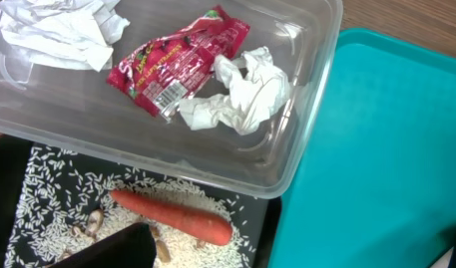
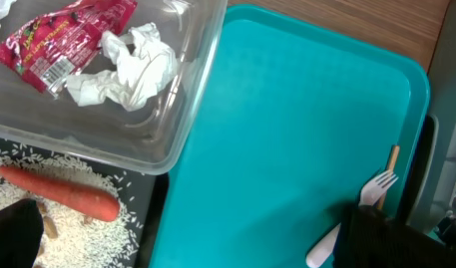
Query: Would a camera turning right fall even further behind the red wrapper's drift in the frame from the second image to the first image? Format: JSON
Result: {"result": "no"}
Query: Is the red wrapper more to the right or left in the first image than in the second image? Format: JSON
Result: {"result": "right"}
